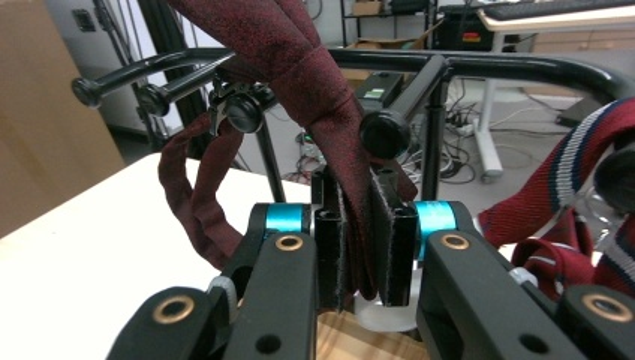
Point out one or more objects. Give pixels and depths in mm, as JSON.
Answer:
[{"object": "dark red necktie", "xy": [330, 113], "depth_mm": 89}, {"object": "black metal rack", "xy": [487, 63], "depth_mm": 103}]

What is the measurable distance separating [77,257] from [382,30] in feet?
9.712

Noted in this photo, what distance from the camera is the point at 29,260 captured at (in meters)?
0.338

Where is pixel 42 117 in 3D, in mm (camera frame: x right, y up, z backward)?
(-1223, 274, -1438)

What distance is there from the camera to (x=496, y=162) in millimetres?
1375

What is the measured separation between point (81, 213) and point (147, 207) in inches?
3.40

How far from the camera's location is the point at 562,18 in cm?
93.9

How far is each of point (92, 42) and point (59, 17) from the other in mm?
219

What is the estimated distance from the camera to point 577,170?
72mm

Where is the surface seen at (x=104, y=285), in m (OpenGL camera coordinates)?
(-0.195, -0.097, -0.296)

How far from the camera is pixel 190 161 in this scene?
20.42 inches

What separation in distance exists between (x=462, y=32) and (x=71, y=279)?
2476mm

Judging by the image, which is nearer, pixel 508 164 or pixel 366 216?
pixel 366 216

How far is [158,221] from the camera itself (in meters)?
0.367

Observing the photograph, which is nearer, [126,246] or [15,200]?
[126,246]

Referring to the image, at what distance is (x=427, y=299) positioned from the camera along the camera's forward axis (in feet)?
0.246

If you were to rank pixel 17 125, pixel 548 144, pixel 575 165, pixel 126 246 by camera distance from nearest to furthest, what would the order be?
pixel 575 165 < pixel 126 246 < pixel 17 125 < pixel 548 144

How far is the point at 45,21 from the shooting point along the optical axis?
138.6cm
